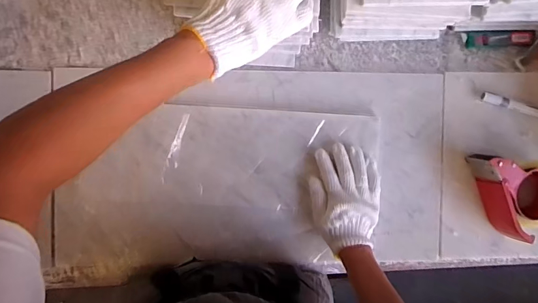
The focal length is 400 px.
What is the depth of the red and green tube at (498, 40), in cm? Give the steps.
Opposite edges: (463, 40), (535, 37)
True size ≈ 11.8 cm
Size in the image = sqrt((535 - 463)^2 + (40 - 37)^2) = 72 px
Distance from the camera = focal length * true size / size in the image = 400 * 11.8 / 72 = 65.6 cm
